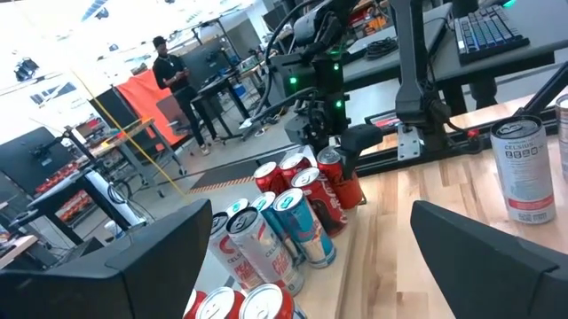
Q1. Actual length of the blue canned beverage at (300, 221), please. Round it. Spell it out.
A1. six inches

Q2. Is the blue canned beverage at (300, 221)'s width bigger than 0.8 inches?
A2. yes

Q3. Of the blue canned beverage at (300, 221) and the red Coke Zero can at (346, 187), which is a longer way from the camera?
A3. the red Coke Zero can

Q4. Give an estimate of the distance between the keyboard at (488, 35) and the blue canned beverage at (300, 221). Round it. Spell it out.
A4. thirty-three inches

